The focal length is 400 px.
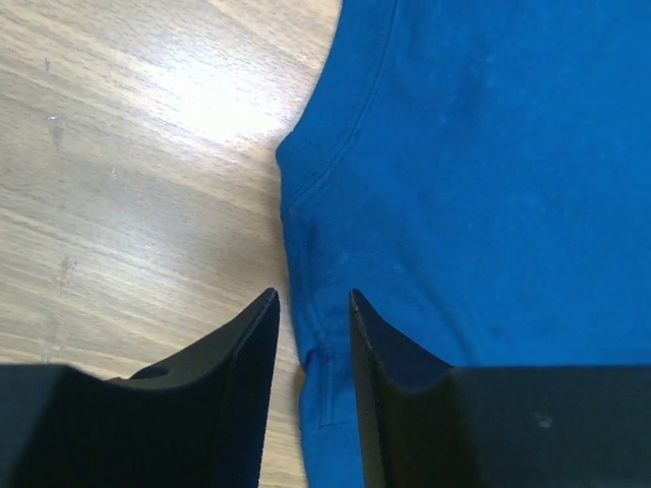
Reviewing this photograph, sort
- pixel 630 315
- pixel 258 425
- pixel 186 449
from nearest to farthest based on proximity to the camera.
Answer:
pixel 186 449, pixel 258 425, pixel 630 315

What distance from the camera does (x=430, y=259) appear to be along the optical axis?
0.20 m

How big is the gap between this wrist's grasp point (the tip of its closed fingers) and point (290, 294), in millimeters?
45

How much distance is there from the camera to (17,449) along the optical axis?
0.03m

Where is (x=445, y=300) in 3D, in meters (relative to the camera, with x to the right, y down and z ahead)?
(0.060, 0.026, 0.203)

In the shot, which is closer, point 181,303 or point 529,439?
point 529,439

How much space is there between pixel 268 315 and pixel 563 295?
17.3 cm

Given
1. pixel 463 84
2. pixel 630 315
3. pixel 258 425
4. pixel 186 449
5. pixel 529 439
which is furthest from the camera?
pixel 630 315

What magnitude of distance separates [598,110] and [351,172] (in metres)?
0.13

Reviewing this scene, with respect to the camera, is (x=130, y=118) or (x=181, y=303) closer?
(x=130, y=118)

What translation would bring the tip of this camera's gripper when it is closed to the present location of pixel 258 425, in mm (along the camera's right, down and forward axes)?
(-13, 29, -41)

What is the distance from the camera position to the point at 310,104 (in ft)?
0.58

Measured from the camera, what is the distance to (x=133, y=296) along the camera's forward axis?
0.597ft

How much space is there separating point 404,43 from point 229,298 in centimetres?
14.1

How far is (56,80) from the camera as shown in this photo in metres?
0.16

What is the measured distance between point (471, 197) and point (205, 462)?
0.554ft

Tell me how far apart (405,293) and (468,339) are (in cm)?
4.5

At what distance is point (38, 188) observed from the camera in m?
0.17

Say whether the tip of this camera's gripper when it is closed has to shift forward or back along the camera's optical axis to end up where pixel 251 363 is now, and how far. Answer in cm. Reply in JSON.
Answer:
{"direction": "back", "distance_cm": 5.1}

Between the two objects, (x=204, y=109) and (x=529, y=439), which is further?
(x=204, y=109)

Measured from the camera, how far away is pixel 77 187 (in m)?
0.17

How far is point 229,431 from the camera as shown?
7.7 cm

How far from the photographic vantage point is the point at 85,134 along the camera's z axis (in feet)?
0.54

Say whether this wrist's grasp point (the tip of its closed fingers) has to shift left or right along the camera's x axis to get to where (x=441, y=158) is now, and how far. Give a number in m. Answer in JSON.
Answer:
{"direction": "right", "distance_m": 0.060}

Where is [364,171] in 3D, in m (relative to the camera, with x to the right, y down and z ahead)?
(0.017, -0.036, 0.185)

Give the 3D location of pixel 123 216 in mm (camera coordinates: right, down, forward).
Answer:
(-90, -14, 174)

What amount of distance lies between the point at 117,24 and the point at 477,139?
0.16 m
